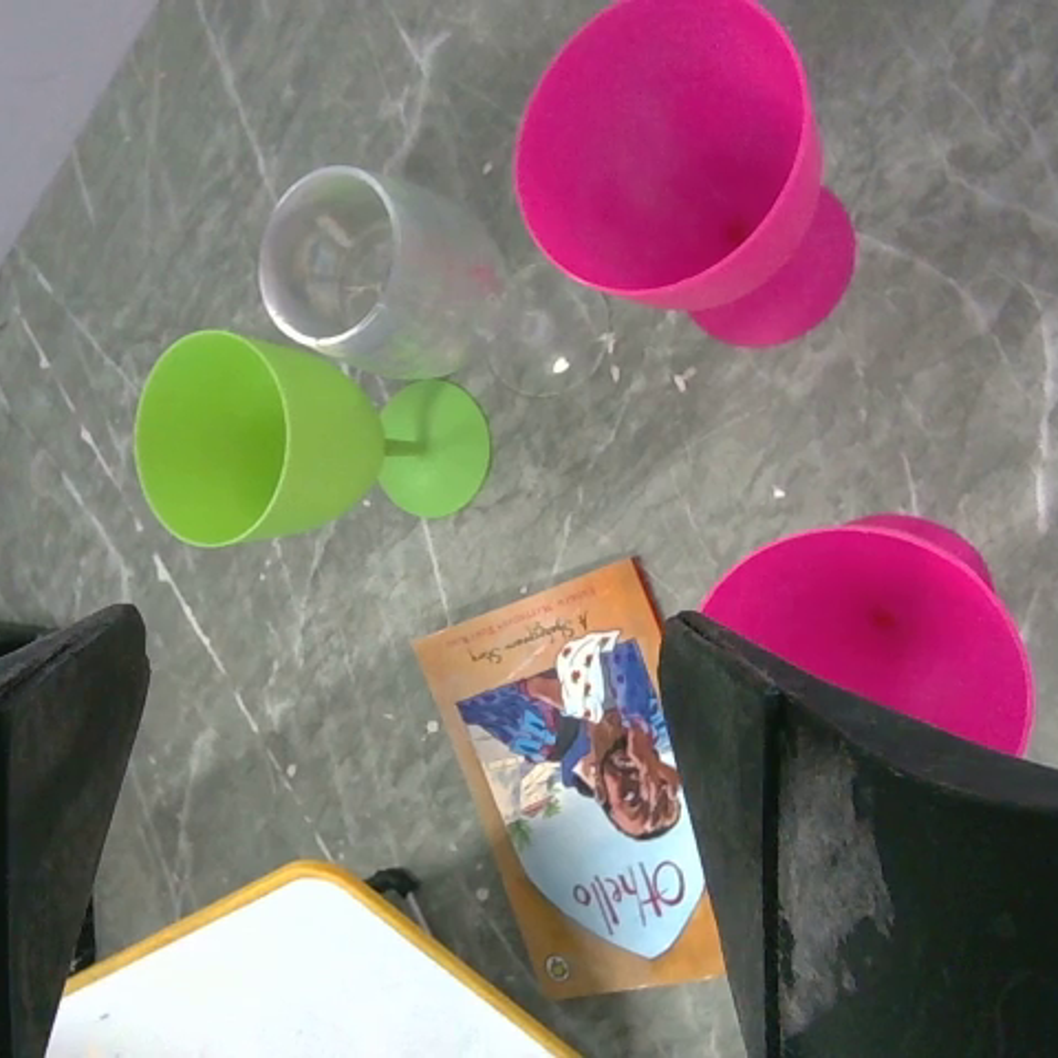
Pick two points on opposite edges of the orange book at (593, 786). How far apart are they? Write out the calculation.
True span ~ 19.8 cm
Edge pixels: (522, 597), (667, 983)
Span in the image = sqrt((667 - 522)**2 + (983 - 597)**2) = 412 px
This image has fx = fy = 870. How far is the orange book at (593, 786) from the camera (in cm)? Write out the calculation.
Distance = focal length * true span / span in the image = 870 * 19.8 / 412 = 41.8 cm
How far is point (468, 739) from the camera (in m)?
0.459
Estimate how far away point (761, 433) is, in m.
0.384
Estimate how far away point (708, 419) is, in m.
0.396
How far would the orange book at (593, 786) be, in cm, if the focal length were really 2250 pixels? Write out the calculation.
Distance = focal length * true span / span in the image = 2250 * 19.8 / 412 = 108.1 cm
